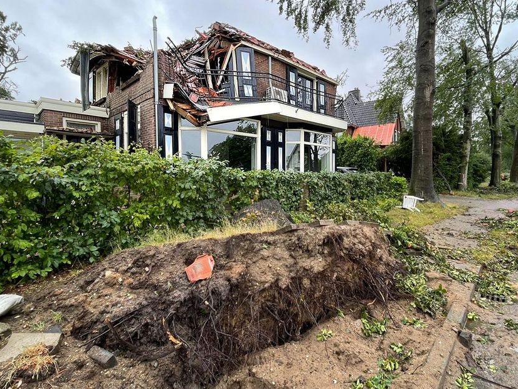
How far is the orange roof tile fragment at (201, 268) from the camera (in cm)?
276.8
